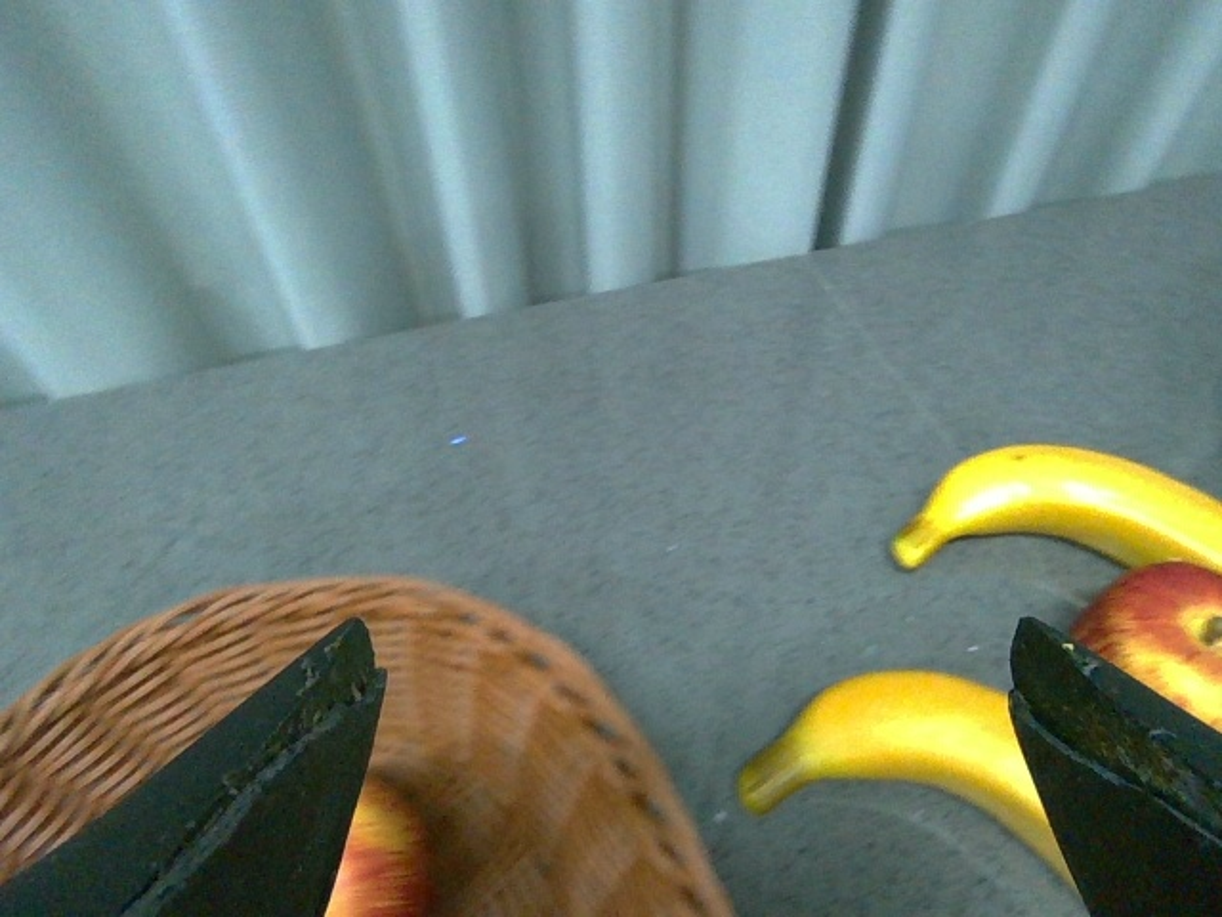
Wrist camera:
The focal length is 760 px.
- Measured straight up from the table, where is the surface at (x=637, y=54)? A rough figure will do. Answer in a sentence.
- Measured up from the table, the surface at (x=637, y=54) is at 5 inches.
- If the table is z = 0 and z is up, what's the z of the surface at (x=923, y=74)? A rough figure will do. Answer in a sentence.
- The surface at (x=923, y=74) is 4 inches above the table.
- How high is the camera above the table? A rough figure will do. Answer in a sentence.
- The lens's height over the table is 11 inches.
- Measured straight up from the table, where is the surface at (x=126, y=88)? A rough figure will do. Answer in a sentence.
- Relative to the table, the height of the surface at (x=126, y=88) is 6 inches.
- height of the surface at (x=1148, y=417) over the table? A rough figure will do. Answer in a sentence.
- Measured up from the table, the surface at (x=1148, y=417) is at 0 inches.
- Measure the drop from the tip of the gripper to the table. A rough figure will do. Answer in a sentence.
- The fingertips are 8 inches off the table.
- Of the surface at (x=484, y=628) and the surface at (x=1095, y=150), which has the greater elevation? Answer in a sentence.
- The one that's higher is the surface at (x=484, y=628).
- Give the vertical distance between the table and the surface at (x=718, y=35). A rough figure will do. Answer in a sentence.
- Measured up from the table, the surface at (x=718, y=35) is at 5 inches.
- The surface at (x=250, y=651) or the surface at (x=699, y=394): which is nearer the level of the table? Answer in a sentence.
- The one that's lower is the surface at (x=699, y=394).
